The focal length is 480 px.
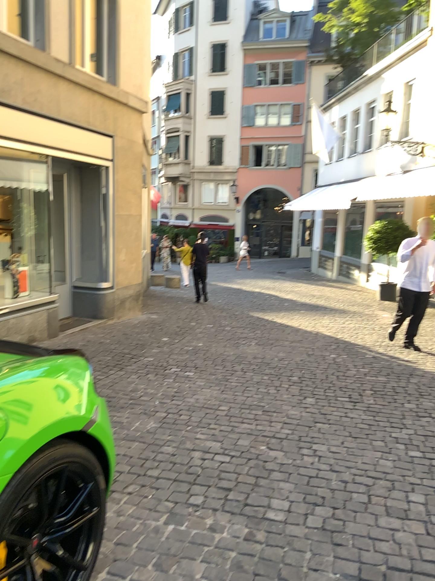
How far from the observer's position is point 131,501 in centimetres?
259

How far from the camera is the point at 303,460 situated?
316 centimetres

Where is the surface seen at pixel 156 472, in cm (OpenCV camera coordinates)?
(-37, 114, 293)

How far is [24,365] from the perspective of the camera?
1821mm

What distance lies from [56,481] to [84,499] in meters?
0.24

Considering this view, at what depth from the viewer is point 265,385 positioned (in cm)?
455

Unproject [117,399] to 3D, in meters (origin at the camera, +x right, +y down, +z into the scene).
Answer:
(-0.83, 0.97, 4.06)

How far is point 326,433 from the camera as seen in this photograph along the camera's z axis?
3650 millimetres

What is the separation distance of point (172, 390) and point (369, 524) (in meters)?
2.24

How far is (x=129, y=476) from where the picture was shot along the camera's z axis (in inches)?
112

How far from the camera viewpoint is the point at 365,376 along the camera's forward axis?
486cm

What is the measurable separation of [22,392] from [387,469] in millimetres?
2374

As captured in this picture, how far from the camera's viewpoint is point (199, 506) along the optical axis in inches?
101

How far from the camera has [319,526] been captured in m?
2.41

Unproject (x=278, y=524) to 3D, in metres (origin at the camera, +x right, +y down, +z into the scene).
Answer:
(0.31, 1.20, 2.42)
